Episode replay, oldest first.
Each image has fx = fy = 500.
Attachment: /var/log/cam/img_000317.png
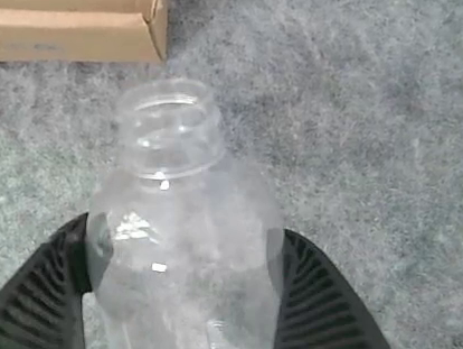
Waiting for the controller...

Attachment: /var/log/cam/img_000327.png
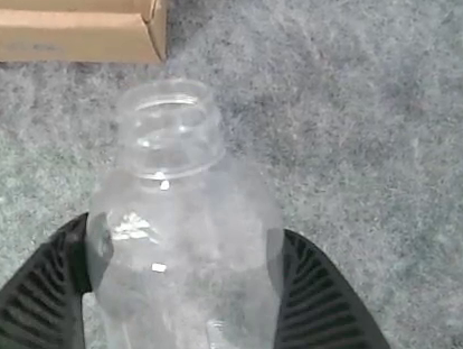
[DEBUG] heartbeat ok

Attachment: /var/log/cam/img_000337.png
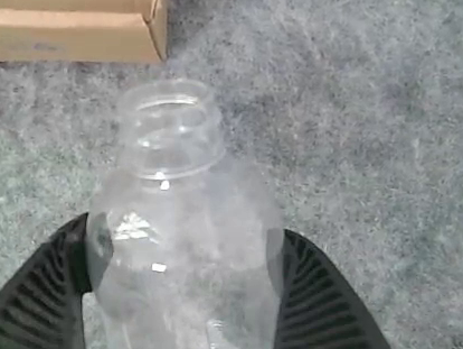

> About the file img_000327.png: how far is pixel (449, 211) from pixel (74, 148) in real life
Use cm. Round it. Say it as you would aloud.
fifteen centimetres
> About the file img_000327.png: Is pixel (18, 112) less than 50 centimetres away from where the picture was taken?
yes
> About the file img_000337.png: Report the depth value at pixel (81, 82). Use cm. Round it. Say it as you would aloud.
nineteen centimetres
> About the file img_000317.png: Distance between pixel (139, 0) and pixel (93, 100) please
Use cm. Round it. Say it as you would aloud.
four centimetres
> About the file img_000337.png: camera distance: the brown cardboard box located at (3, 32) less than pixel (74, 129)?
yes
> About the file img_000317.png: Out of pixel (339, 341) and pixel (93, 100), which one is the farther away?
pixel (93, 100)
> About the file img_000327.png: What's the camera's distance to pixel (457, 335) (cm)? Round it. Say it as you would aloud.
twenty centimetres
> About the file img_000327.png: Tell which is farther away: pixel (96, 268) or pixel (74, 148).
pixel (74, 148)
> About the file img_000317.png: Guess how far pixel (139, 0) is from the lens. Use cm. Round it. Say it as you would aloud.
nineteen centimetres
